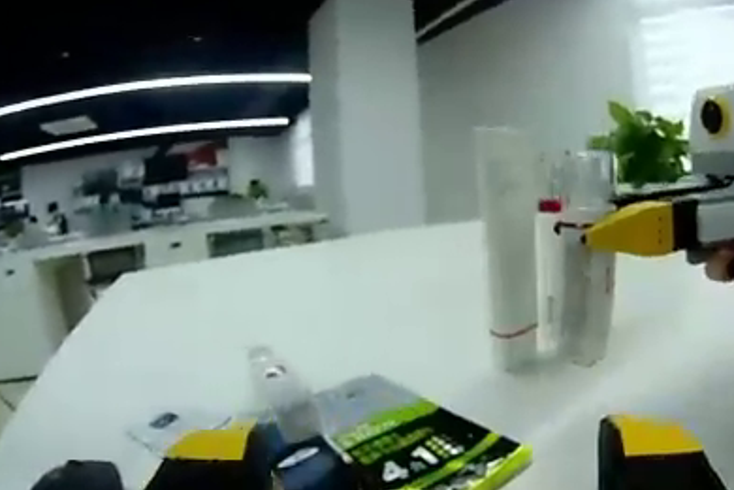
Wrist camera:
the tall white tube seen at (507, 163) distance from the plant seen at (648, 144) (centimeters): 87.9
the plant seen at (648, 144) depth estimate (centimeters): 93.8
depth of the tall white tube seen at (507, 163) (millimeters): 277
